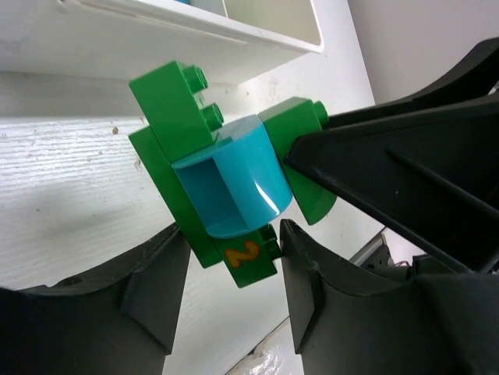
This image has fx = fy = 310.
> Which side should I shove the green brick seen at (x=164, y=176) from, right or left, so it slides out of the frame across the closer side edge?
right
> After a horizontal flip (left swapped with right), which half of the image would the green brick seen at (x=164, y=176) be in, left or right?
right
